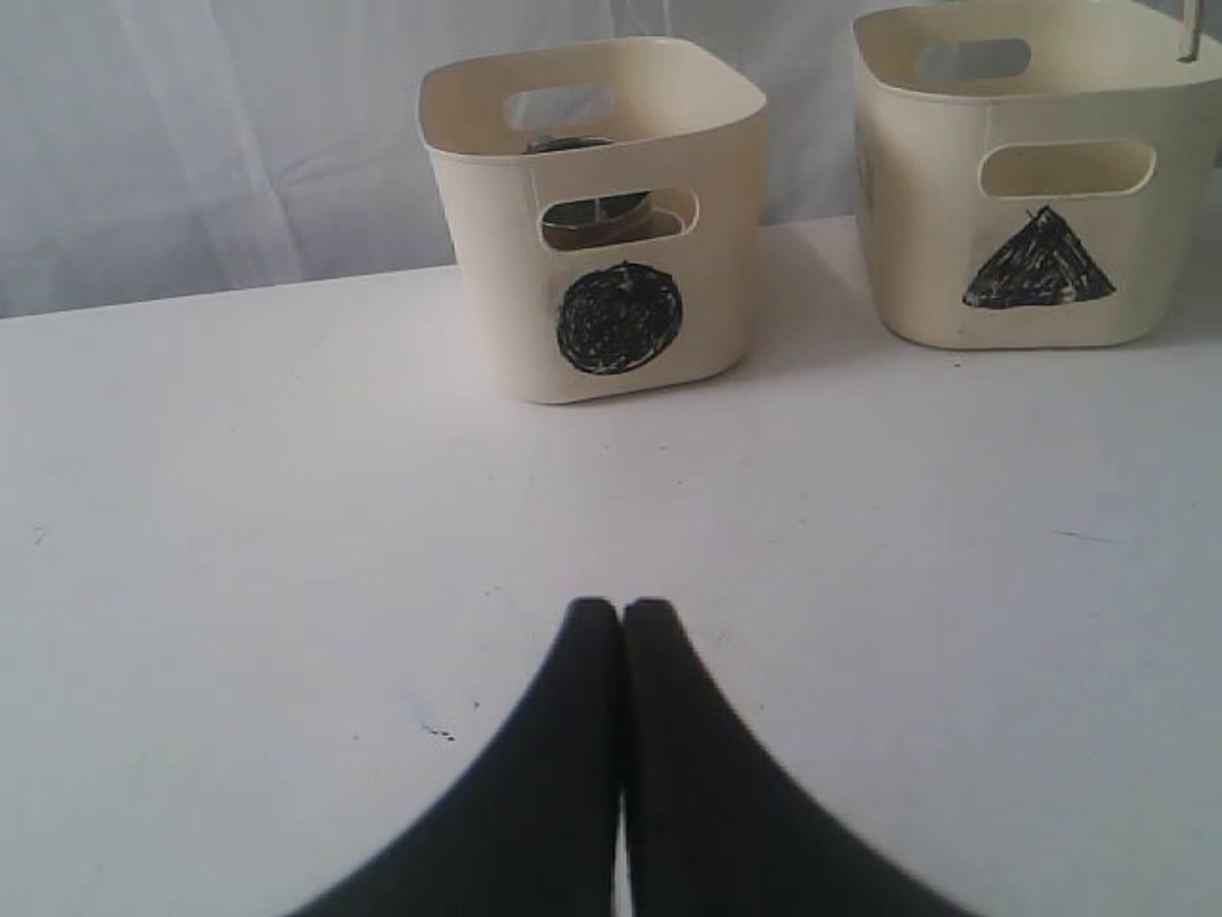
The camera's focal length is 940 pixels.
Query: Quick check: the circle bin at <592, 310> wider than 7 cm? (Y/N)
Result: Y.
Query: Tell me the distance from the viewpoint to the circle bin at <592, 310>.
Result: 48.5 cm.
